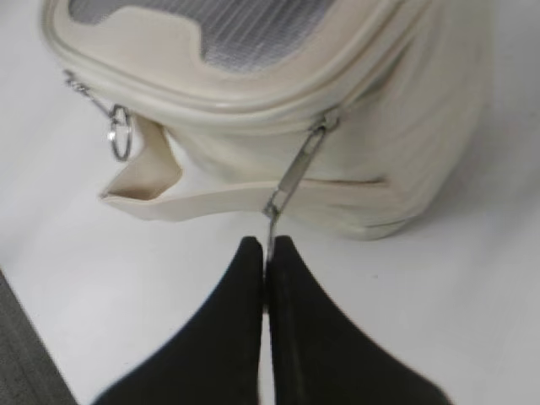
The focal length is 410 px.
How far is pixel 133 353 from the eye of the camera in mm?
217

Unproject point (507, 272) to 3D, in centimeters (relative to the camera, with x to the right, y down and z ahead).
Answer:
(9.1, 3.3, 16.1)

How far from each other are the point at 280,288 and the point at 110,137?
22.0cm

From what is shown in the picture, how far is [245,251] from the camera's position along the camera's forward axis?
0.108m

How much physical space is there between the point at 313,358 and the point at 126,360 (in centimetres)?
18.4

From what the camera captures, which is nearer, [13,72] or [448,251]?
[448,251]

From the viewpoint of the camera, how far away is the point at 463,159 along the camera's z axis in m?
0.180

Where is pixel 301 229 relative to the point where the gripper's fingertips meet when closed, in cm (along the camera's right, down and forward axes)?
(1.6, -0.5, 7.9)

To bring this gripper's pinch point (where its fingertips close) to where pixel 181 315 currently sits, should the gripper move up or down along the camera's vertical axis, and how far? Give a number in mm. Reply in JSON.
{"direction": "down", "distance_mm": 40}

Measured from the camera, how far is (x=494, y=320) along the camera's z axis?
158mm

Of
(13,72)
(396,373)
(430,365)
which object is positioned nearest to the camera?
(396,373)

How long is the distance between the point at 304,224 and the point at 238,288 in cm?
11.3

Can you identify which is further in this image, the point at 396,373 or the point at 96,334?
the point at 96,334

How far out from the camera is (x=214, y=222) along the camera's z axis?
8.70 inches

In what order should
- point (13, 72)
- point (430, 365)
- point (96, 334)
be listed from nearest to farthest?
point (430, 365) < point (96, 334) < point (13, 72)

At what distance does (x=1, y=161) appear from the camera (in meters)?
0.315

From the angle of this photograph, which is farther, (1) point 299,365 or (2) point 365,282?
(2) point 365,282

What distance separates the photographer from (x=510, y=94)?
0.590 ft

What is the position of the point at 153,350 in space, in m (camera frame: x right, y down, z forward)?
(-0.060, 0.083, 0.213)

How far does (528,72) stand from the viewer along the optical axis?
0.589 ft

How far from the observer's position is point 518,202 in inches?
6.54

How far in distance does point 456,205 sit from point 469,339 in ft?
0.174

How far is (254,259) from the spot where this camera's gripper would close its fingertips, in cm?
2.1

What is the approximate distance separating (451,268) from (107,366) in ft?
0.589

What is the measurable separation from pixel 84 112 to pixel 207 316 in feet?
0.842

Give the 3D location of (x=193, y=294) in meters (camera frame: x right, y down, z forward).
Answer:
(-0.040, 0.055, 0.213)

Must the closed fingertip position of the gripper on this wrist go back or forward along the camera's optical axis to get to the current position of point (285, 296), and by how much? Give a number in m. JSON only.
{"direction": "back", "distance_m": 0.034}
